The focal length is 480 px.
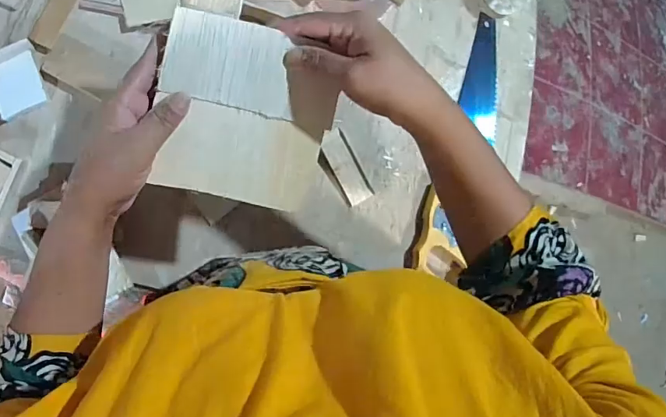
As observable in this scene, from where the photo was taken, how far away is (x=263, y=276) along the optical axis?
39.8cm

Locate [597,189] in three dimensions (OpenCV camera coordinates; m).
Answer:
(0.932, -0.074, 1.486)

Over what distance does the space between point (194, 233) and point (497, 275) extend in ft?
1.121

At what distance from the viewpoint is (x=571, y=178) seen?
1.429m

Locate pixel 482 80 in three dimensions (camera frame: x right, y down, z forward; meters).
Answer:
(0.221, -0.179, 0.648)

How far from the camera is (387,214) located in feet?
2.001

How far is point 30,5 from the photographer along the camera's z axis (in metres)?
0.476

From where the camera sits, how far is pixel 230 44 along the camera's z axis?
33.1 cm

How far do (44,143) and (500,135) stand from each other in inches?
23.80

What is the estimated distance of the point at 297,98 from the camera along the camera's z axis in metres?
0.358

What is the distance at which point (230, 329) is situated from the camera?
0.280m

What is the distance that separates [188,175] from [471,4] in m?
0.511

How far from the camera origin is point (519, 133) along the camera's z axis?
0.669 m

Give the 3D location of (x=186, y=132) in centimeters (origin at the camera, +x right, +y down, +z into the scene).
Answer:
(-10.6, -5.7, 33.9)

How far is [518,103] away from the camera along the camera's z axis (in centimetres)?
66.5
